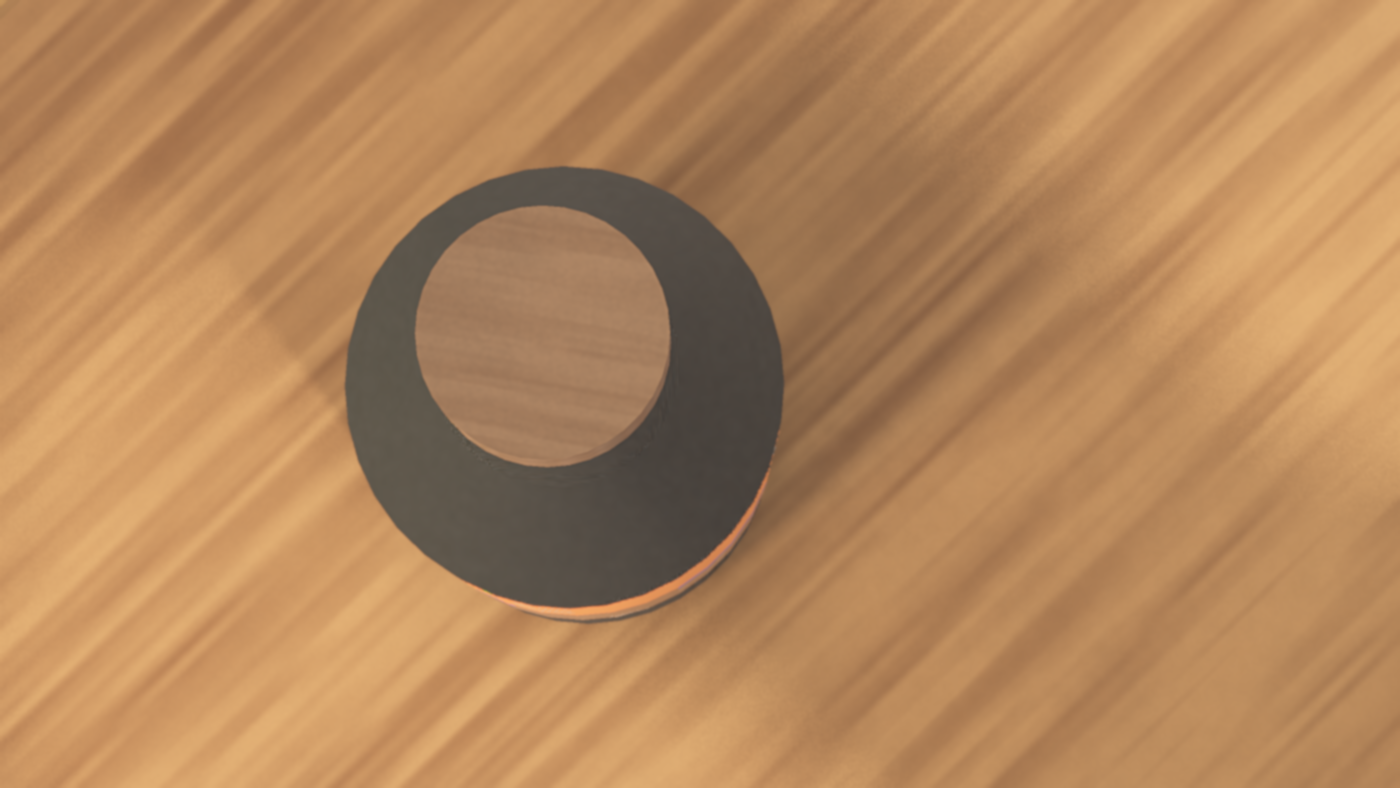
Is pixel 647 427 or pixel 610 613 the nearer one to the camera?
pixel 647 427

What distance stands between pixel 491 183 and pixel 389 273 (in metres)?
0.019

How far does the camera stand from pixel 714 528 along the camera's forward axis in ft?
2.223

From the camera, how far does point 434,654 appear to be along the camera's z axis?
81.8 centimetres

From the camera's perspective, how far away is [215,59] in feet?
2.706

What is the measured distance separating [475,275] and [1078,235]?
0.816 ft

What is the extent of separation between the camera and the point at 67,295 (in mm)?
822

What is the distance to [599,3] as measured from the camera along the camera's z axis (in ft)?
2.708

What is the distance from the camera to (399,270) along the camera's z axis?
674 millimetres

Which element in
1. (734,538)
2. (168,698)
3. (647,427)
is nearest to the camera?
(647,427)

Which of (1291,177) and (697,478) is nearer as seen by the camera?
(697,478)

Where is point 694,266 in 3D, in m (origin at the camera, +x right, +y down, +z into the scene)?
(-0.001, -0.017, 0.664)

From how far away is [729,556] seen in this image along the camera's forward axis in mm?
817

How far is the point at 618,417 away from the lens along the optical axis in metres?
0.589

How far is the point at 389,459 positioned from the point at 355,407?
0.012 meters

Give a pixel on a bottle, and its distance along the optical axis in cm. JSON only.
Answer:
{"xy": [567, 392], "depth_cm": 59.0}

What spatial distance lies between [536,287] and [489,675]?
0.773 ft

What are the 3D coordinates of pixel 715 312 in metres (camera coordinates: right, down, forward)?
(0.002, -0.011, 0.661)
